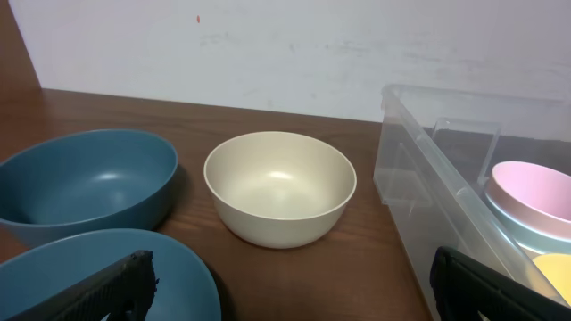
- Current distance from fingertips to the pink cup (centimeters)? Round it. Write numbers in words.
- Twenty-five centimetres.
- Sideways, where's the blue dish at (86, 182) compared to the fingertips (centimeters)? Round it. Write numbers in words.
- Left by twenty-five centimetres.
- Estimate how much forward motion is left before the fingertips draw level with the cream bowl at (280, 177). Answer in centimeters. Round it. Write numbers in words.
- Twenty-eight centimetres.
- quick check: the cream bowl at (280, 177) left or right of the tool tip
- Left.
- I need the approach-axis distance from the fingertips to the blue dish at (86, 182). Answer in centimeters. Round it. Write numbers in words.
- Twenty-four centimetres.
